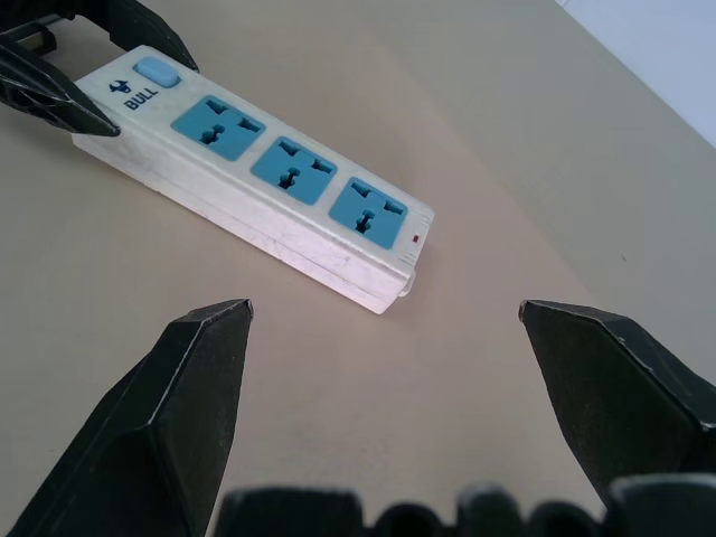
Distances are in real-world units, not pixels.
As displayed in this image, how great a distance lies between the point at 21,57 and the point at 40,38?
0.239 ft

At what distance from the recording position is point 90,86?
0.649ft

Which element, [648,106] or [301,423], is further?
[648,106]

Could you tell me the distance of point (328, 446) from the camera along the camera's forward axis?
0.193 meters

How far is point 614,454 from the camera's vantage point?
71mm

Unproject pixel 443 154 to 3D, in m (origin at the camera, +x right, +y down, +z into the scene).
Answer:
(0.071, -0.088, 0.344)

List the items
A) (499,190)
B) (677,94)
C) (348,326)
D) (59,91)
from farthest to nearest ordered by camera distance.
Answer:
1. (677,94)
2. (499,190)
3. (348,326)
4. (59,91)

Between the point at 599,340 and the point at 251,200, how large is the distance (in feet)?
0.544

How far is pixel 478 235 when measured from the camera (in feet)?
1.014

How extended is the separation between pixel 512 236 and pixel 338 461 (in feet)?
0.691

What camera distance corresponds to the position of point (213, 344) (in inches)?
3.08

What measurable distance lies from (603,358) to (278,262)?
184 millimetres

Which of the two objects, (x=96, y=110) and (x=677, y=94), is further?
(x=677, y=94)

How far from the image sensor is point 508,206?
0.342 meters

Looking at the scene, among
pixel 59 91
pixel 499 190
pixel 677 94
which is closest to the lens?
pixel 59 91

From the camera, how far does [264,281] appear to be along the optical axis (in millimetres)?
228

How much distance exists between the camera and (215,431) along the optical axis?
7.6 cm

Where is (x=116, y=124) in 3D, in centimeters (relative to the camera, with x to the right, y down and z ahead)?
(-10.7, -6.5, 19.9)

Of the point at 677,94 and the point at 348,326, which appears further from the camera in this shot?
the point at 677,94

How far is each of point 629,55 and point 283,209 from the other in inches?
21.83

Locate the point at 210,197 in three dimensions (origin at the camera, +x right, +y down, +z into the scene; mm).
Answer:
(-69, -34, 215)

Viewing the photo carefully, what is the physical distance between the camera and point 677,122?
21.16 inches

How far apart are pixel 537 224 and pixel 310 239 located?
8.29 inches
